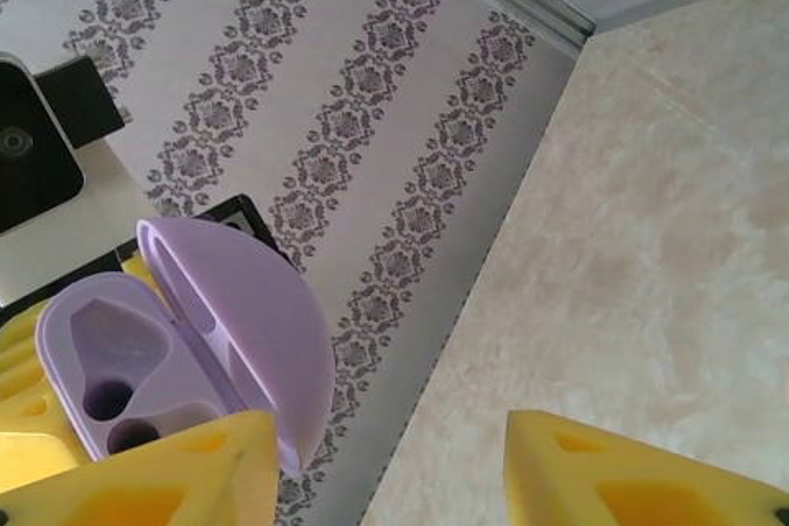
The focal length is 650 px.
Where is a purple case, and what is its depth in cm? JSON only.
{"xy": [145, 367], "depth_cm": 11.0}
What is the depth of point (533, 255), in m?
0.650
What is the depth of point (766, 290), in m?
0.387
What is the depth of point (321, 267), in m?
0.761
